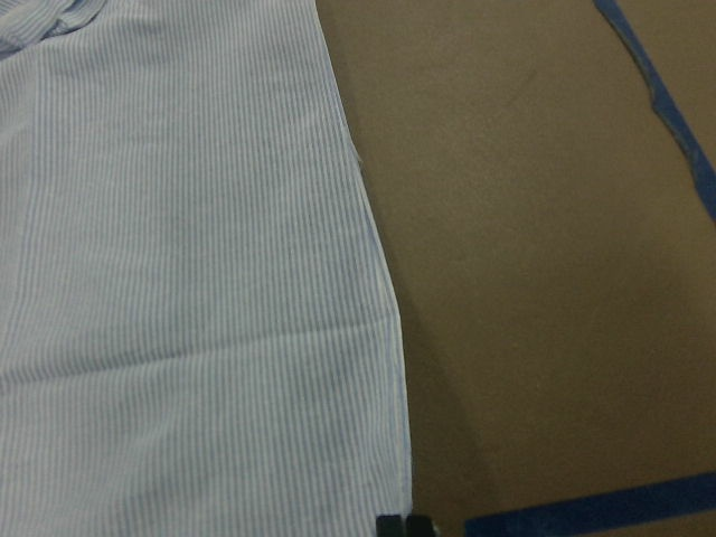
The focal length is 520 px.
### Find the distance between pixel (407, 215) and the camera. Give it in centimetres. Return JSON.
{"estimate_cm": 21.3}

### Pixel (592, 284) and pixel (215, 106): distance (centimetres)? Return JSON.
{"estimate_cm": 18.8}

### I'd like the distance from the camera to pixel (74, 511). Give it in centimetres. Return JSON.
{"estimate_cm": 18.2}

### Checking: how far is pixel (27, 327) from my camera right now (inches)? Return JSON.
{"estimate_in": 8.4}

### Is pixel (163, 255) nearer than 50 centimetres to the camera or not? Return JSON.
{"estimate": true}

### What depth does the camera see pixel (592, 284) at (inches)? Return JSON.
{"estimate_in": 7.5}

